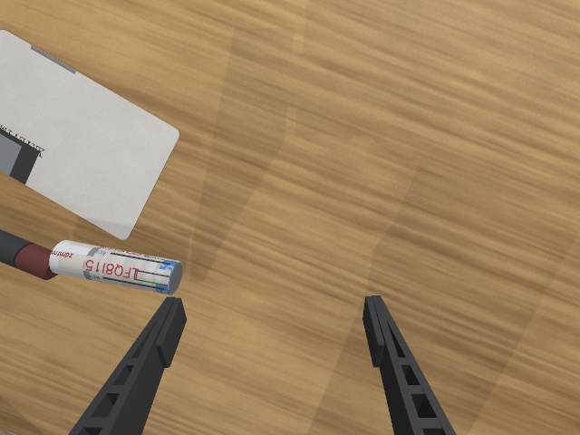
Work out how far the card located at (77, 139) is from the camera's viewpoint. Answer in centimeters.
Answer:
13.8 centimeters
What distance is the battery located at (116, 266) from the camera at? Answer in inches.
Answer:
5.1 inches
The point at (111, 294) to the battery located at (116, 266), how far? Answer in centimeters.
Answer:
2.5 centimeters
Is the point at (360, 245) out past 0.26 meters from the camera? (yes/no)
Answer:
No
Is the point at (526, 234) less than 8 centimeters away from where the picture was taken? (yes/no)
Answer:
No
